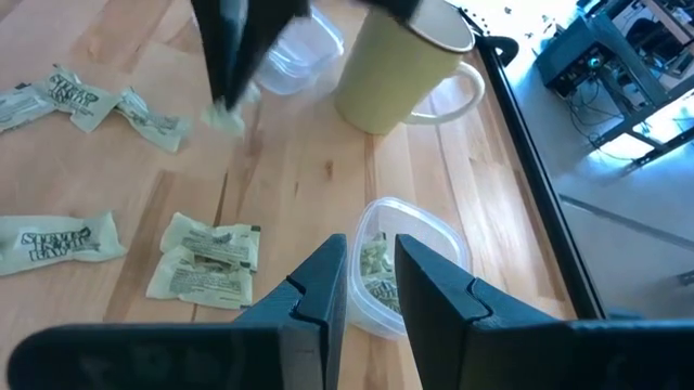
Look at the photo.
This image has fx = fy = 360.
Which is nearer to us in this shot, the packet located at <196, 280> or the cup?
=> The packet.
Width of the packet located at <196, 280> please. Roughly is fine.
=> About 1 in, judging by the image.
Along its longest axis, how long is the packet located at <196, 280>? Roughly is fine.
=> Looks like 2 in.
